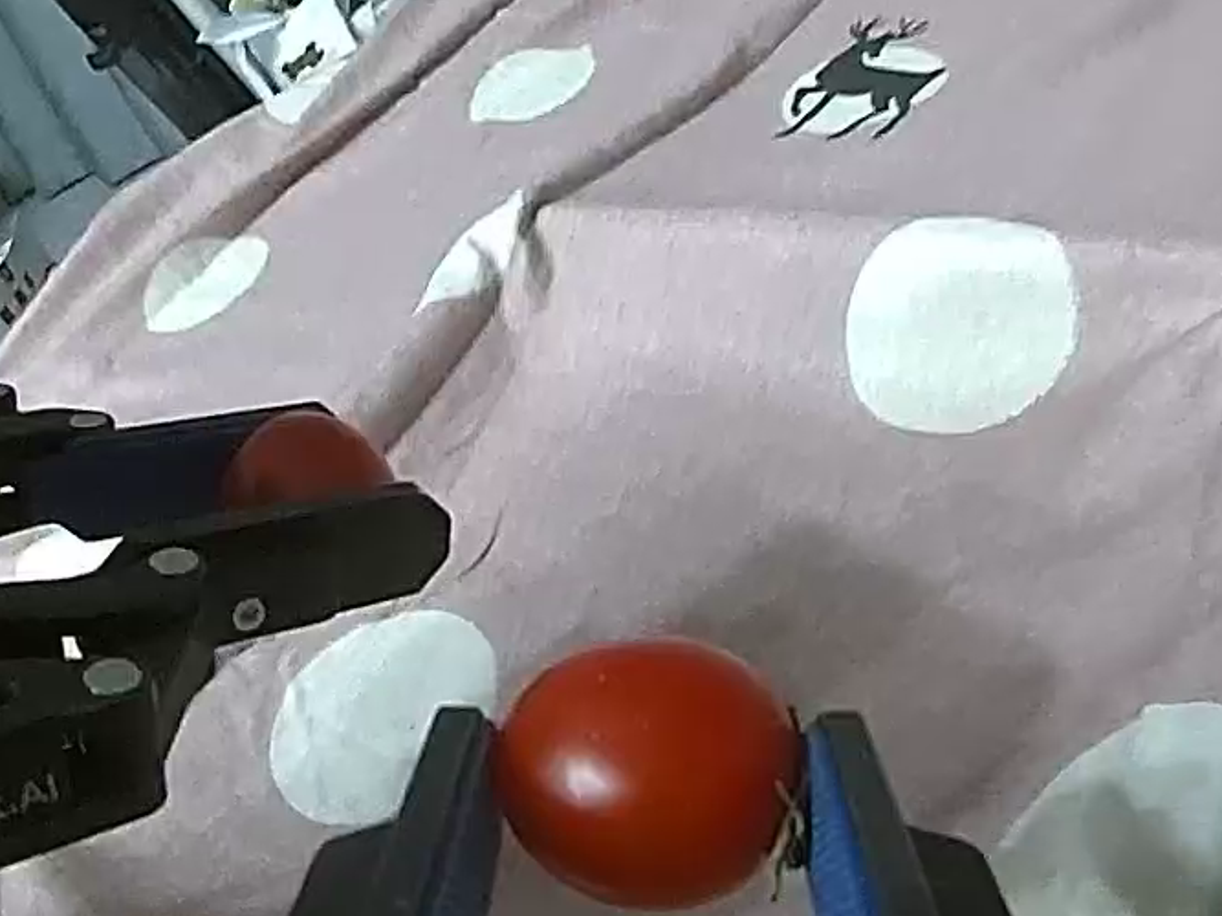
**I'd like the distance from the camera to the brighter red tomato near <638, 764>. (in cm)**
about 10.9 cm

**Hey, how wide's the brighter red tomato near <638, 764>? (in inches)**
about 1.2 in

